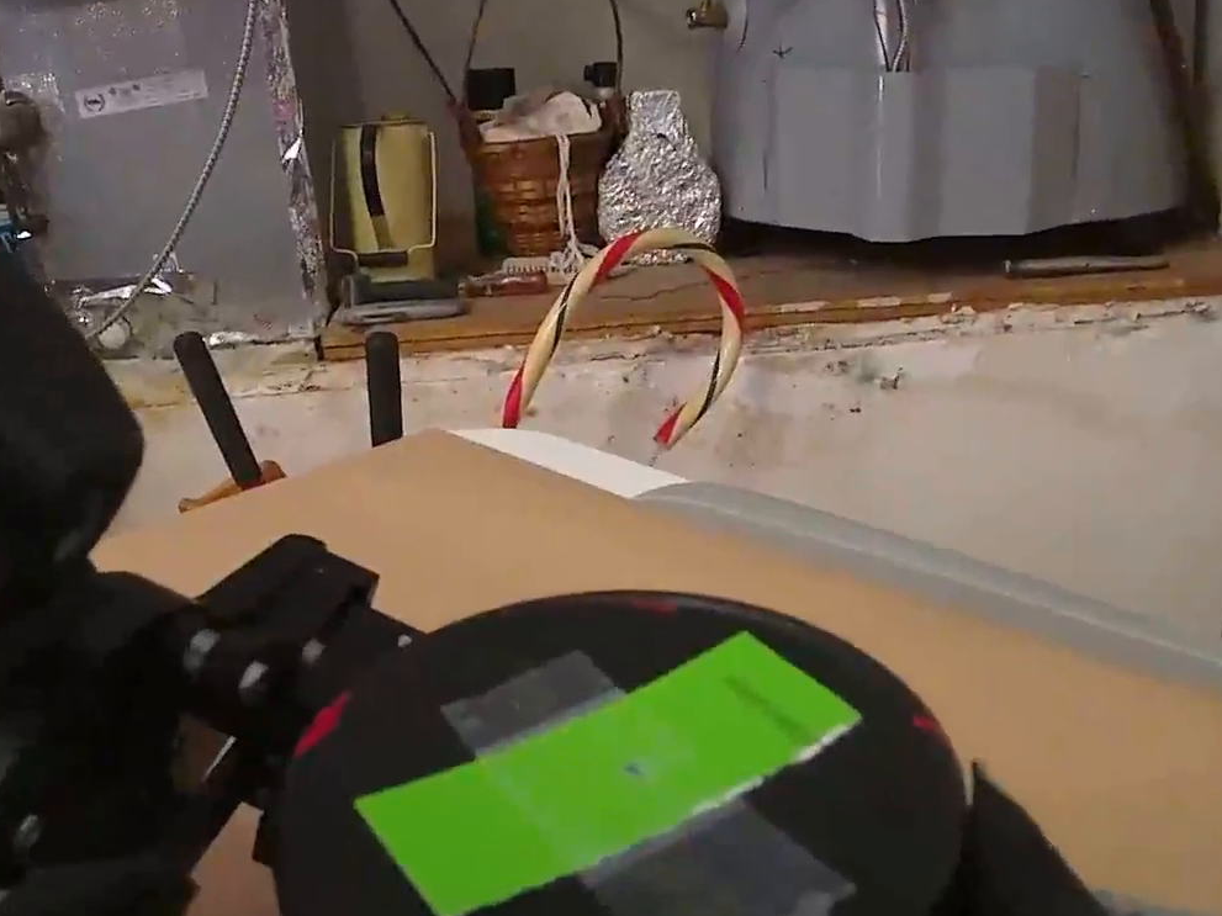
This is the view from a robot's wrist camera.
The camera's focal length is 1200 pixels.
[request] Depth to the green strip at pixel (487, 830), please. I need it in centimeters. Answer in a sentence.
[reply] The green strip at pixel (487, 830) appears at a camera distance of 11.7 cm.
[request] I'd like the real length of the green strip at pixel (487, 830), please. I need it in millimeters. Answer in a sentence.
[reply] In real life, the green strip at pixel (487, 830) is about 48 mm long.
